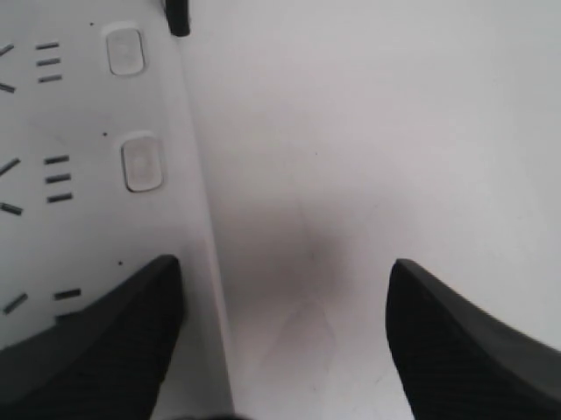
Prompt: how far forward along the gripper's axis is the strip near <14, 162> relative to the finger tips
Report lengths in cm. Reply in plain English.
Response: 2.2 centimeters or so.

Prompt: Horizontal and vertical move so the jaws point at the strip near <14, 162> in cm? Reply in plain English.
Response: Slide 7.9 centimeters to the left and 3.7 centimeters up.

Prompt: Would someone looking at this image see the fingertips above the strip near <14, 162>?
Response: No.

